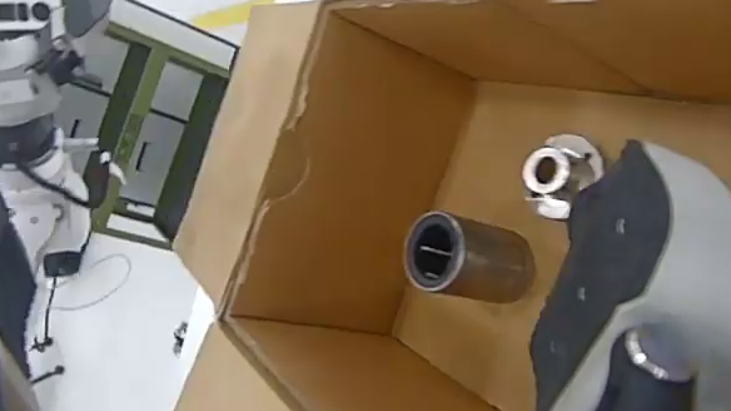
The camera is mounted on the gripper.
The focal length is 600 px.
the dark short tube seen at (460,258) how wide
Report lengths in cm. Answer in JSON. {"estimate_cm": 4.7}
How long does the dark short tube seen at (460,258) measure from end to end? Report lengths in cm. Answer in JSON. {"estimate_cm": 8.4}
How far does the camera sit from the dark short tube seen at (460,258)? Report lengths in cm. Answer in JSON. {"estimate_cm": 36.4}
